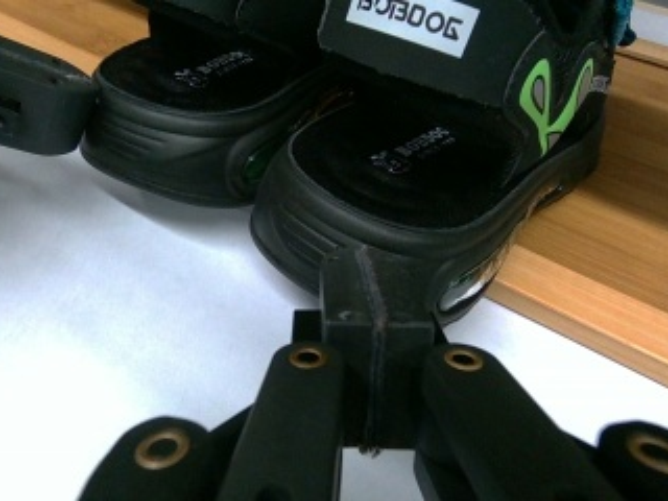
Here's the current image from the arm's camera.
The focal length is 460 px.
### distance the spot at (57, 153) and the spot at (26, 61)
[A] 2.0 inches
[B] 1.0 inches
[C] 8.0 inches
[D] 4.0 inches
[B] 1.0 inches

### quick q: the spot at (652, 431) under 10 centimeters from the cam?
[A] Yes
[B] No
[A] Yes

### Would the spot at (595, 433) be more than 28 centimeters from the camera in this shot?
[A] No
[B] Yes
[A] No

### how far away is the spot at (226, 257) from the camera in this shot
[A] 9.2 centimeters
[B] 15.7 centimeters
[B] 15.7 centimeters

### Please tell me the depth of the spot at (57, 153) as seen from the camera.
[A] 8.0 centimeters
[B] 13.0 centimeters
[B] 13.0 centimeters

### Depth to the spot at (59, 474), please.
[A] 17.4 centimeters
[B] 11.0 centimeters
[B] 11.0 centimeters

